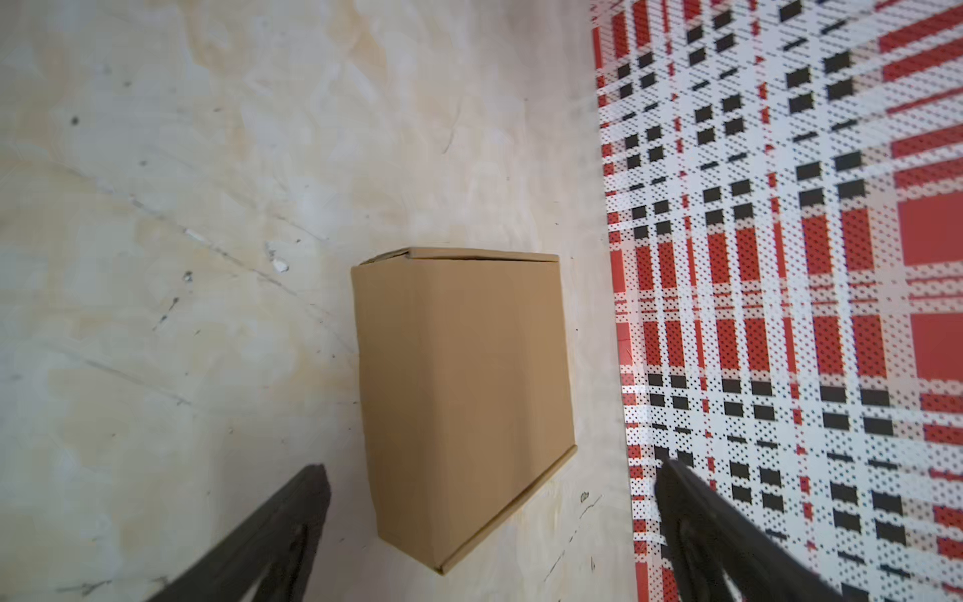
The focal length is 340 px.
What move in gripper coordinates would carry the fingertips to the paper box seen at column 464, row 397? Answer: left: 0.4in; down: 1.7in; forward: 3.2in
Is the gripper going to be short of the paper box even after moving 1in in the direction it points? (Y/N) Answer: Y
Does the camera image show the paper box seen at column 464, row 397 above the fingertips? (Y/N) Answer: Y
